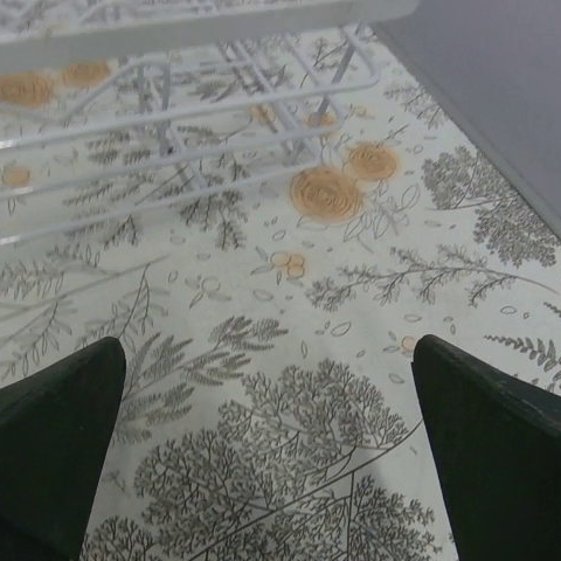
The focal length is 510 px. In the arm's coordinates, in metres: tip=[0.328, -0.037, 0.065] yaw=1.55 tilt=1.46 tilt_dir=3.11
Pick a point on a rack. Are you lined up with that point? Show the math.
Rack: pixel (61, 140)
Where the gripper would land if lowered straight down: (247, 418)
Gap right in the picture ≈ -0.102 m
Gap up in the picture ≈ 0.141 m
Picture right, in the arm's axes = (cos(yaw), sin(yaw)) = (cos(1.55), sin(1.55)) = (0.021, 1.000)
Picture up, in the arm's axes = (-sin(yaw), cos(yaw)) = (-1.000, 0.021)
Move = gap right × picture right + gap up × picture up = -0.102 × (0.021, 1.000) + 0.141 × (-1.000, 0.021) = (-0.143, -0.099) m
Target = tip + move = (0.328, -0.037) + (-0.143, -0.099) = (0.185, -0.136) m
Length of the move = √((-0.143)² + (-0.099)²) = 0.174 m
Lined up (within 0.02 m)? 0.174 ≥ 0.02, so no
